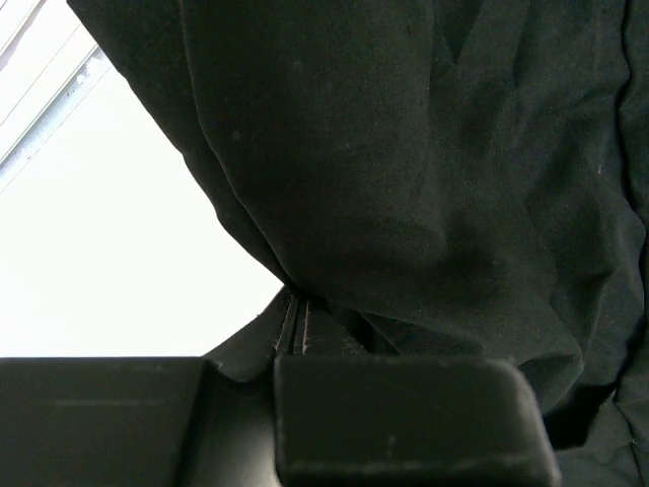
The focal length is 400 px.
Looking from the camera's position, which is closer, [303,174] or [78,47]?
[303,174]

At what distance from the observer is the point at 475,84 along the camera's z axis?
14.3 centimetres

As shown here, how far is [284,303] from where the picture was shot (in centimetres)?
11.7

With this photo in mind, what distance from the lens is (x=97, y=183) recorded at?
20.2cm

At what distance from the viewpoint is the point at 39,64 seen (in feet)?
0.573

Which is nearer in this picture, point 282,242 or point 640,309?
point 282,242

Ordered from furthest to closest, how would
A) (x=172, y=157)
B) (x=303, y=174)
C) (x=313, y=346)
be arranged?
(x=172, y=157), (x=303, y=174), (x=313, y=346)

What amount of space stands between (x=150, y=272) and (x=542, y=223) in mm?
200

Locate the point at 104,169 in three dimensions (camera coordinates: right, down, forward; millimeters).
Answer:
(-107, -39, 199)

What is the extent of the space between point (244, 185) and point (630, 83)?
154mm

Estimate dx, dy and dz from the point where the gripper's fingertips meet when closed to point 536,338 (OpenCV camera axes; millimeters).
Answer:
(96, 21, 14)

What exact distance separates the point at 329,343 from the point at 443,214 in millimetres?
80

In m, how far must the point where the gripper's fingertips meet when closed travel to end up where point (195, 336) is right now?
0.124

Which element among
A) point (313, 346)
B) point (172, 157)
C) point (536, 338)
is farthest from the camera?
point (172, 157)

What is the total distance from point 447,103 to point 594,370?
0.171 meters

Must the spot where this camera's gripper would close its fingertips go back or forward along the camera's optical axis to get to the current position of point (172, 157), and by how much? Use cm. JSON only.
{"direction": "forward", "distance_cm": 4.6}

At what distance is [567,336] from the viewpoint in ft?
0.578

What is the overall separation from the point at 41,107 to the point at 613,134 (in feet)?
0.829

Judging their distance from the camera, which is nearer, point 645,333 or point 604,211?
point 604,211

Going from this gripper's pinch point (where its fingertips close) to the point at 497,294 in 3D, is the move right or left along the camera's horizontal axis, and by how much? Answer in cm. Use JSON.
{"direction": "right", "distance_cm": 7.4}

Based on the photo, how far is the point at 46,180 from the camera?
203mm

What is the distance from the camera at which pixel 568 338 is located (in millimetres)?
177

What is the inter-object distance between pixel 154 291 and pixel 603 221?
227 mm

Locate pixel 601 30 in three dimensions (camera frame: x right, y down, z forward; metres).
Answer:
(0.104, -0.079, 0.144)

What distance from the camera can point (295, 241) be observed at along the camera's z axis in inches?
4.75

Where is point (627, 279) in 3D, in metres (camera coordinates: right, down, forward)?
(0.143, 0.015, 0.181)

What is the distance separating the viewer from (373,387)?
33 millimetres
